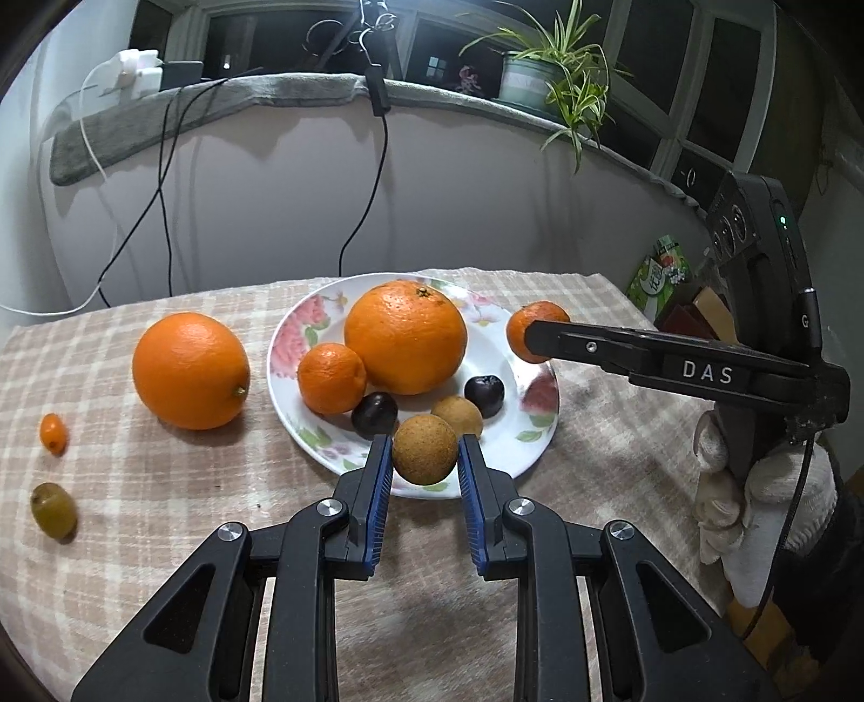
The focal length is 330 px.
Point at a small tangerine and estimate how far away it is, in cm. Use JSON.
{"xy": [331, 378], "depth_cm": 15.4}
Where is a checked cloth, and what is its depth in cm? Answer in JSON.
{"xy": [162, 486], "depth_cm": 13.1}
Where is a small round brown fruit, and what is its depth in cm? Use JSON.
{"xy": [424, 450], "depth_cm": 10.9}
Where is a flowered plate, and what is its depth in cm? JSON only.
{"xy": [532, 432], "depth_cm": 17.8}
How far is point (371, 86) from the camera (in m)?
0.275
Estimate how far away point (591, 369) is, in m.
0.270
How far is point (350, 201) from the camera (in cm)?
39.4
